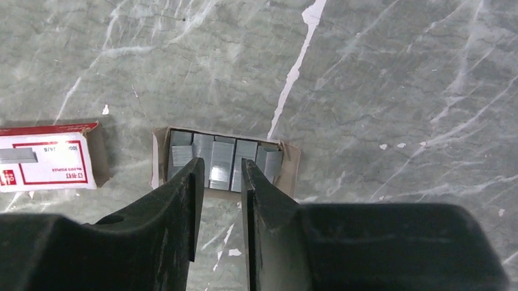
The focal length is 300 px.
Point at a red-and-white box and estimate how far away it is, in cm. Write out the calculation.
Location: (48, 157)
Endpoints: (41, 126), (45, 189)
Span in the image = √((45 − 41)² + (189 − 126)²) = 63 px
Actual span ≈ 3.9 cm
Distance from the camera = focal length × actual span ÷ span in the image = 300 × 3.9 ÷ 63 = 18.6 cm
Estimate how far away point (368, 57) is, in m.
0.170
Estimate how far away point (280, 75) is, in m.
0.174
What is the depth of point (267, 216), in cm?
7.4
